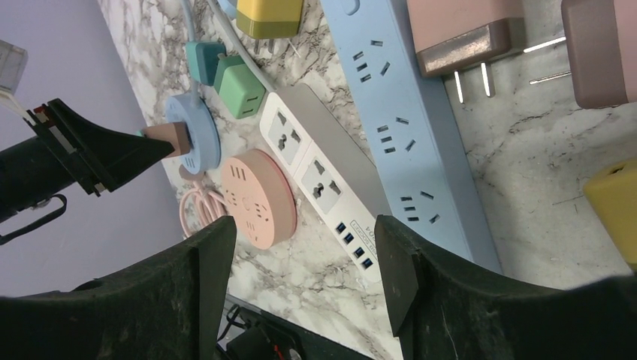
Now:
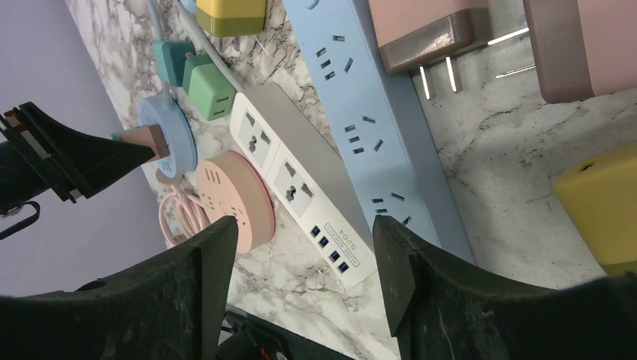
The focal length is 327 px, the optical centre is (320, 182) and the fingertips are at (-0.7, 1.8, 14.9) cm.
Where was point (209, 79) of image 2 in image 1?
[240, 78]
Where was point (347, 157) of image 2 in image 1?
[378, 156]
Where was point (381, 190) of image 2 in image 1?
[410, 189]
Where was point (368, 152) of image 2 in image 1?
[399, 152]
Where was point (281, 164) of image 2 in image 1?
[310, 162]
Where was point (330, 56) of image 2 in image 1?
[366, 60]
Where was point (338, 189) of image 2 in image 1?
[366, 187]
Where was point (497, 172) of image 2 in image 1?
[525, 175]
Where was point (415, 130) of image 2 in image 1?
[446, 131]
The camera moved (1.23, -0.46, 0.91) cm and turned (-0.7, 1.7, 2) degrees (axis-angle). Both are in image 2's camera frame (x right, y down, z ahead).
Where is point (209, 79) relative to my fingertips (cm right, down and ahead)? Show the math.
Match in image 1: (240, 78)
Lens distortion: small
Corrected for the turn = (240, 78) rotated by (0.7, -1.7, -2) degrees = (226, 76)
Disparity in x = 226 - 209 = 17 px
Pixels from centre = 226 - 320 = -94 px
Depth = (focal length * move right - pixels from centre * move ahead) / disparity = (327 * 1.23 - (-94) * 0.91) / 17 = (402.21 - (-85.54)) / 17 = 487.75 / 17 = 28.7 cm
Right of the camera ≈ -9.9 cm
Down from the camera ≈ -9.1 cm
From the fingertips = (right, down, depth) - fingertips = (-9.9, -9.1, 28.7) - (-0.7, 1.8, 14.9) = (-9.2, -10.9, 13.8) cm
Is that point where the fingertips would close? no
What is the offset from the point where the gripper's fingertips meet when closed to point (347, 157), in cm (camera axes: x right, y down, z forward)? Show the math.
Match in image 1: (378, 156)
Lens distortion: small
Corrected for the turn = (378, 156) rotated by (0.7, -1.7, -2) degrees = (367, 150)
Disparity in x = 367 - 347 = 20 px
Pixels from centre = 367 - 320 = 47 px
Depth = (focal length * move right - pixels from centre * move ahead) / disparity = (327 * 1.23 - 47 * 0.91) / 20 = (402.21 - 42.77) / 20 = 359.44 / 20 = 18.0 cm
Right of the camera = (x - centre x) * depth / focal length = (347 - 320) * 18.0 / 327 = 1.5 cm
Down from the camera = (y - centre y) * depth / focal length = (157 - 182) * 18.0 / 327 = -1.4 cm
From the fingertips = (right, down, depth) - fingertips = (1.5, -1.4, 18.0) - (-0.7, 1.8, 14.9) = (2.2, -3.2, 3.1) cm
Is that point where the fingertips would close? no
